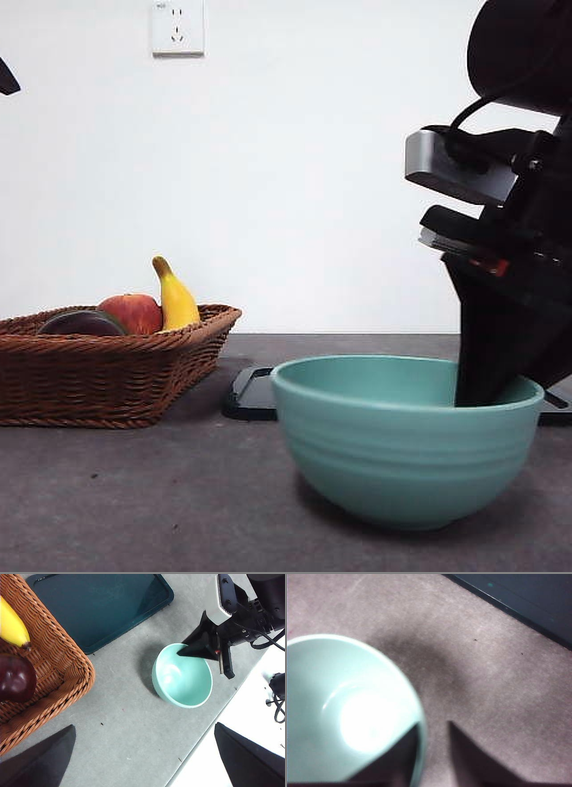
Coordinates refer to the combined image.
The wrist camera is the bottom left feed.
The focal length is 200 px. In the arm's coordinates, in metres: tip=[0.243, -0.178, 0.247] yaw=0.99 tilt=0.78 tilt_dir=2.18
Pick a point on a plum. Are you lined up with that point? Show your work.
Plum: pixel (15, 677)
Where the gripper would land if it went straight down: (98, 745)
Offset right in the image ≈ -0.113 m
Offset up in the image ≈ 0.074 m
Image right, in the arm's axes = (cos(yaw), sin(yaw)) = (cos(0.99), sin(0.99)) = (0.549, 0.836)
Image up, in the arm's axes = (-sin(yaw), cos(yaw)) = (-0.836, 0.549)
Move = offset right × image right + offset up × image up = -0.113 × (0.549, 0.836) + 0.074 × (-0.836, 0.549) = (-0.124, -0.054) m
Goal = tip + move = (0.243, -0.178) + (-0.124, -0.054) = (0.119, -0.232) m
Distance to move = √((-0.124)² + (-0.054)²) = 0.135 m
Lined up (within 0.02 m)? 0.135 ≥ 0.02, so no
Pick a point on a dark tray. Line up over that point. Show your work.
Dark tray: pixel (97, 604)
Where the gripper would land if it went straight down: (98, 745)
Offset right in the image ≈ -0.022 m
Offset up in the image ≈ 0.254 m
Image right, in the arm's axes = (cos(yaw), sin(yaw)) = (cos(0.99), sin(0.99)) = (0.549, 0.836)
Image up, in the arm's axes = (-sin(yaw), cos(yaw)) = (-0.836, 0.549)
Move = offset right × image right + offset up × image up = -0.022 × (0.549, 0.836) + 0.254 × (-0.836, 0.549) = (-0.224, 0.121) m
Goal = tip + move = (0.243, -0.178) + (-0.224, 0.121) = (0.019, -0.057) m
Distance to move = √((-0.224)² + 0.121²) = 0.255 m
Lined up before the move (within 0.02 m)? 0.255 ≥ 0.02, so no
